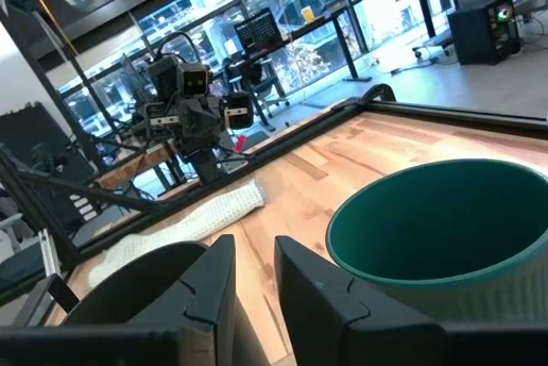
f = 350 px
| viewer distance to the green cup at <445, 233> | 171 millimeters |
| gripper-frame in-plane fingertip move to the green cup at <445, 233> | right 97 millimeters / down 25 millimeters |
